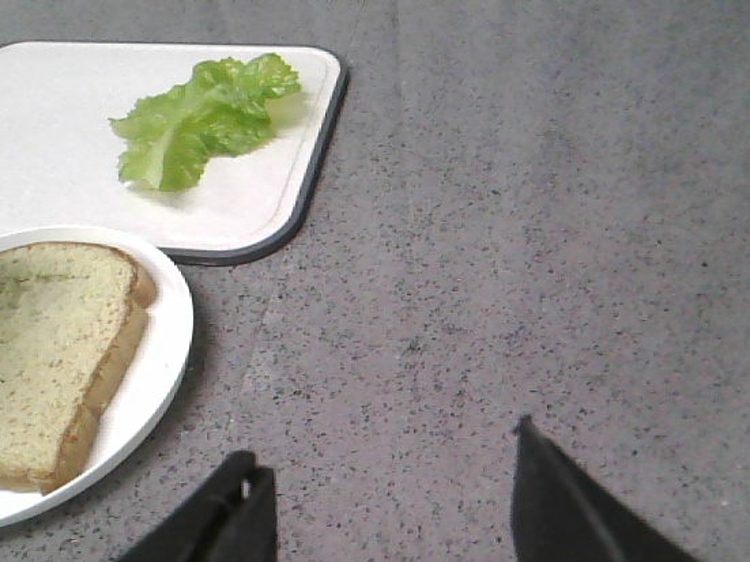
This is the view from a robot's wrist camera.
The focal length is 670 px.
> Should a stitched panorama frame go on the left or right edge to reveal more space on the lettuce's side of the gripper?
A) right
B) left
B
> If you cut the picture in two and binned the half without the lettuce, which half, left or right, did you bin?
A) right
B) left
A
